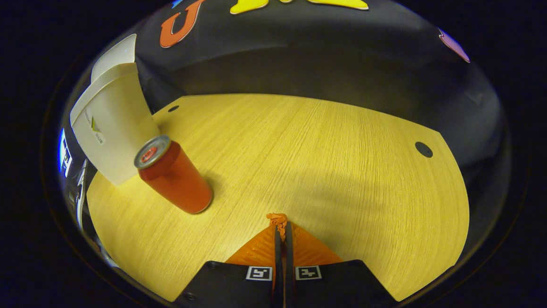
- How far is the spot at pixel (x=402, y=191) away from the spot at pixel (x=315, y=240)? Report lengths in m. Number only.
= 0.177
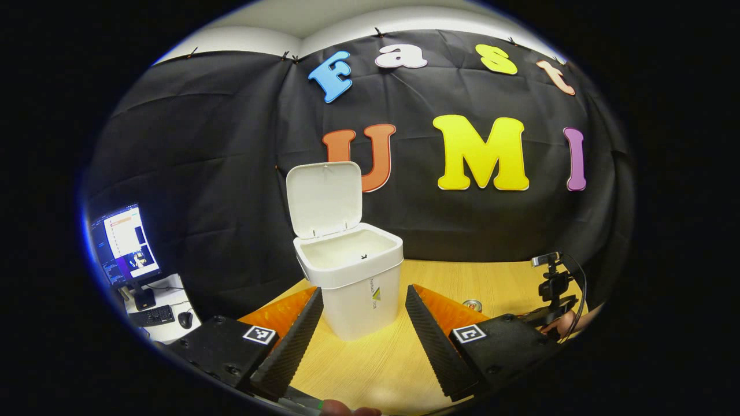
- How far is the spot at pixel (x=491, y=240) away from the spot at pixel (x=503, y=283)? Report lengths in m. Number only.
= 0.194
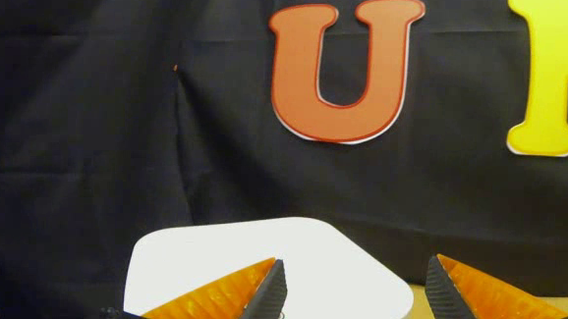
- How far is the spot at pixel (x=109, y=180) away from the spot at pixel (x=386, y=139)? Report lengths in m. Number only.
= 0.659
